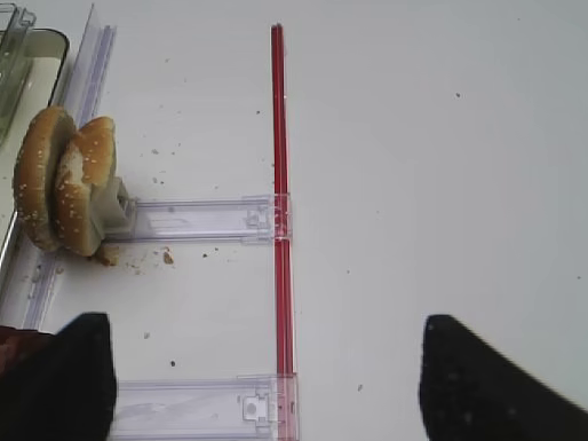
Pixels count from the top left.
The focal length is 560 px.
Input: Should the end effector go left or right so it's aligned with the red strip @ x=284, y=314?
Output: right
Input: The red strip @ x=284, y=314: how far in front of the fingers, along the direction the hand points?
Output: It's 20.3 centimetres.
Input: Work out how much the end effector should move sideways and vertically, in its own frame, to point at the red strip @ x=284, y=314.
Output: Move the gripper 1.1 centimetres to the right and 12.1 centimetres down.
